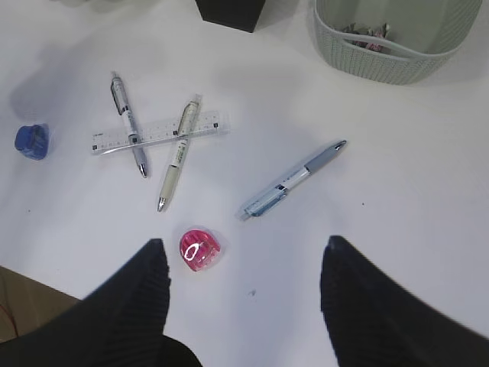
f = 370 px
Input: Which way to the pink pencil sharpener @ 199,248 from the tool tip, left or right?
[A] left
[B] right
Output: [A]
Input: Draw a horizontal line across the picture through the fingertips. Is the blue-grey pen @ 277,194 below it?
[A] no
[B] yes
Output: [A]
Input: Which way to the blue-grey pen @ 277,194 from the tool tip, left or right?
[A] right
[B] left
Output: [A]
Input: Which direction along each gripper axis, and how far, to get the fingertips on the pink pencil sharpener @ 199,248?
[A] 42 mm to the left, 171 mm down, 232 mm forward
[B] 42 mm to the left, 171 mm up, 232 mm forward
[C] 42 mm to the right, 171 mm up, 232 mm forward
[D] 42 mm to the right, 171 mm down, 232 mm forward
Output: [A]
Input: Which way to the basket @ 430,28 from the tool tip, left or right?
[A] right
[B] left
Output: [A]
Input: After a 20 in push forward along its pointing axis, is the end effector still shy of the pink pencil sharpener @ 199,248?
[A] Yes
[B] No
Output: [B]
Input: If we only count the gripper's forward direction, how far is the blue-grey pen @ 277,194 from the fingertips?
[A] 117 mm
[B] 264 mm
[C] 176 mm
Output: [B]
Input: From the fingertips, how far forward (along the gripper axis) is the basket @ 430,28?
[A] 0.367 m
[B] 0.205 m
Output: [A]
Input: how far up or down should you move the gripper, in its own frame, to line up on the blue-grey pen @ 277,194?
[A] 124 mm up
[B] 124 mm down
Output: [B]
